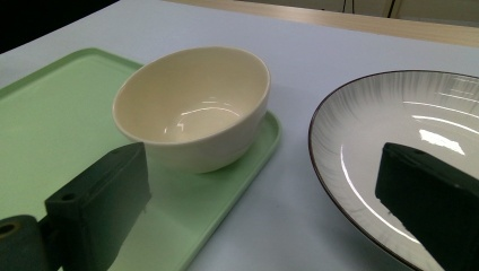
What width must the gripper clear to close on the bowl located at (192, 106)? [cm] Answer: ~11.5 centimetres.
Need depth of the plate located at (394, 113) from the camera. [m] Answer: ~0.219 metres.
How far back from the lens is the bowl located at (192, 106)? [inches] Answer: ~9.9 inches.
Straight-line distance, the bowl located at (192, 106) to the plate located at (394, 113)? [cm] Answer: ~19.0 centimetres.
